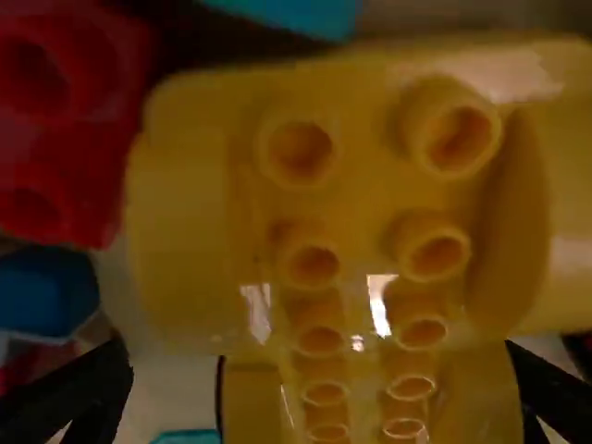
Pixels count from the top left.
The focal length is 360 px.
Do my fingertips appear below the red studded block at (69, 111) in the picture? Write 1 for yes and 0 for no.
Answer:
1.
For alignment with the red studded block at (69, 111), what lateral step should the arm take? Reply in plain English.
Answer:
I need to move sideways to line up with the red studded block at (69, 111), and the move is 28 millimetres left.
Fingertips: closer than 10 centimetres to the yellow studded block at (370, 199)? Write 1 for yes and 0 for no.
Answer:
1
